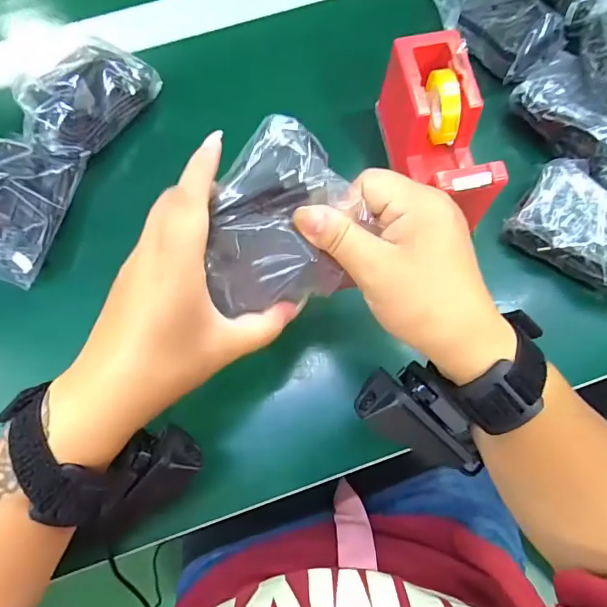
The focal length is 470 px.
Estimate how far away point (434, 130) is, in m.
0.323
